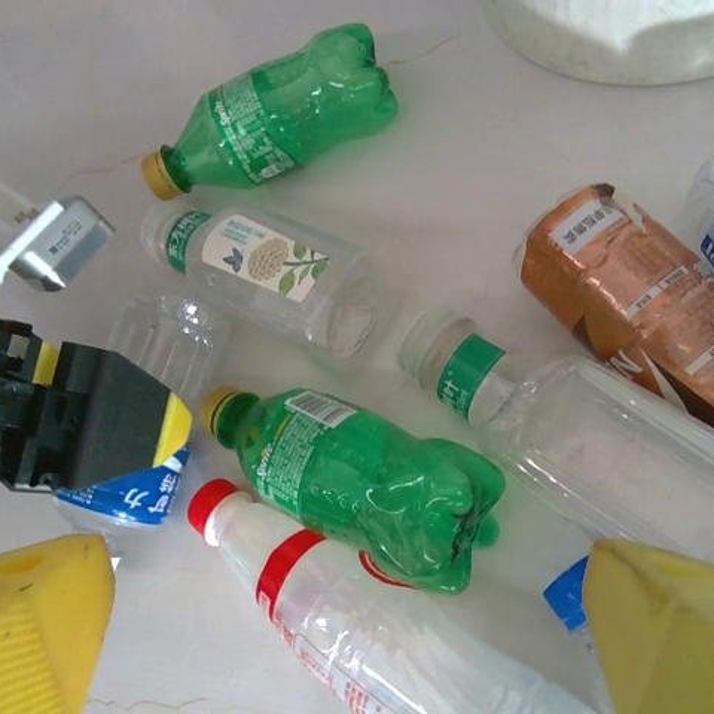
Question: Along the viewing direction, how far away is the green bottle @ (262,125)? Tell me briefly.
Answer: The depth of the green bottle @ (262,125) is 13.0 inches.

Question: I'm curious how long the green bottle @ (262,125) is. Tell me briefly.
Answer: Tip to tip, the green bottle @ (262,125) measures about 6.1 inches.

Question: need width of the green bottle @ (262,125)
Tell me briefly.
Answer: The real-world width of the green bottle @ (262,125) is close to 2.3 inches.

